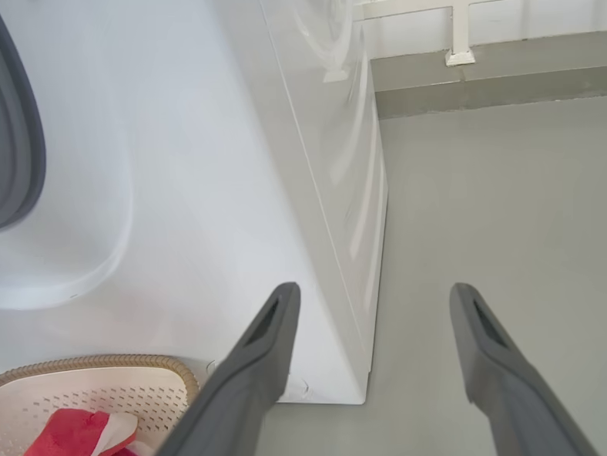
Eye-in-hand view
(1) How far is the white rail at <459, 9> from where the picture was taken? Reply in plain English.
Solution: Judging by eye, the white rail at <459, 9> is 0.969 m from the camera.
(2) Please determine whether the point at <262, 85> is closer to the camera than the point at <485, 46>.
Solution: yes
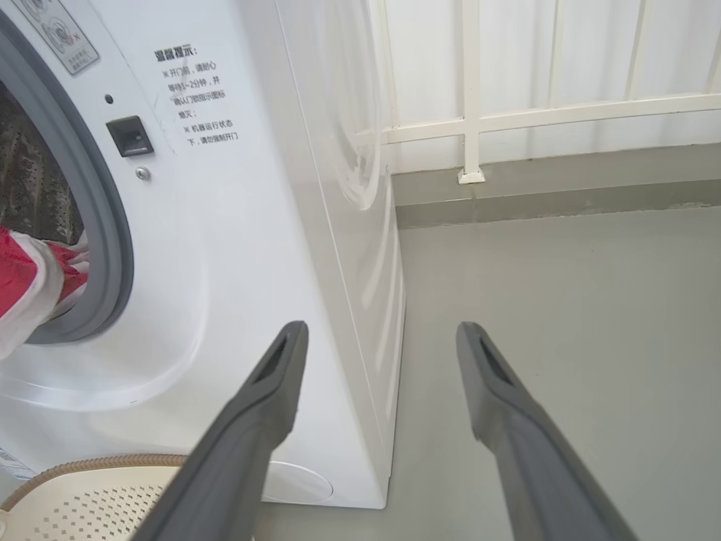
(3) How far is the white railing at <570, 115> from where the picture was taken? Reply in plain English.
Solution: Judging by eye, the white railing at <570, 115> is 1.056 m from the camera.
(4) Please determine whether the point at <352, 491> is closer to the camera than the point at <695, 33>.
Solution: yes
